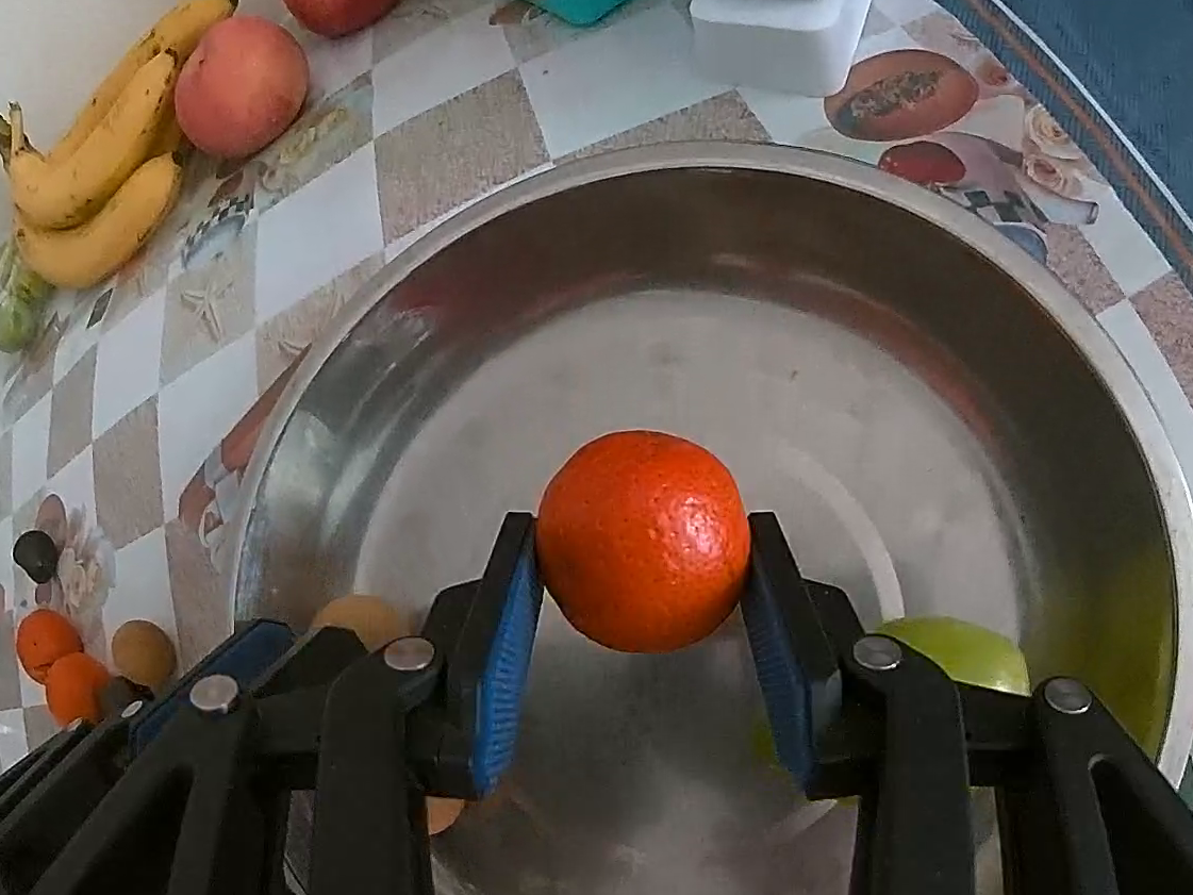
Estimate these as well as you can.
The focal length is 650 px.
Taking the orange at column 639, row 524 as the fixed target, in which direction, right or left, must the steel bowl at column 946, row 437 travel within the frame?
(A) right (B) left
(B)
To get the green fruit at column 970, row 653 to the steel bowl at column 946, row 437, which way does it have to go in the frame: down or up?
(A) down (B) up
(B)
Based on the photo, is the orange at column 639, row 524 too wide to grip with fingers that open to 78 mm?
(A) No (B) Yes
(A)
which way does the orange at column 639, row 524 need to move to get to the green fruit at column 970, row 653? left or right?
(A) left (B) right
(B)
